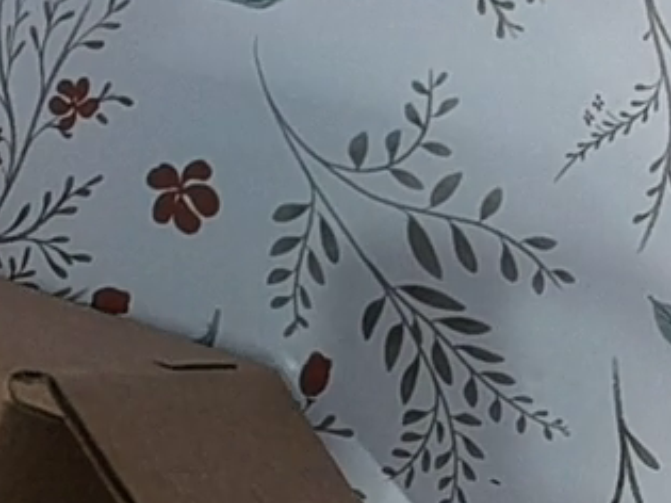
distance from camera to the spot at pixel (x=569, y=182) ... 141 mm.
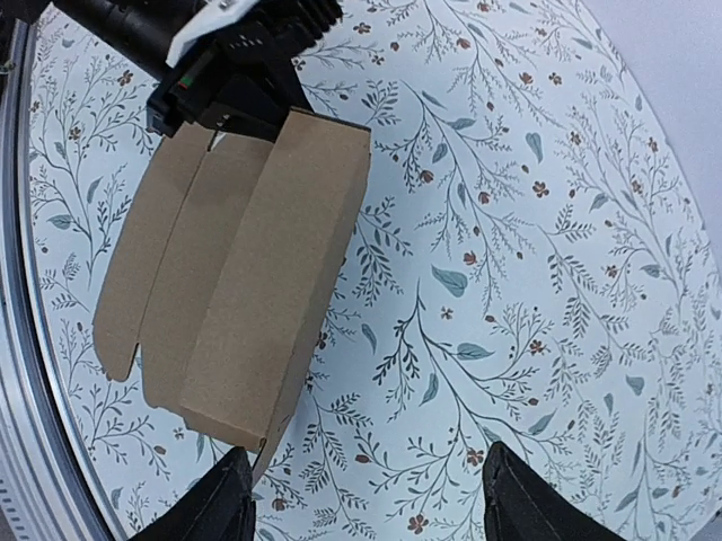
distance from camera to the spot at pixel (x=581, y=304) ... 310 mm.
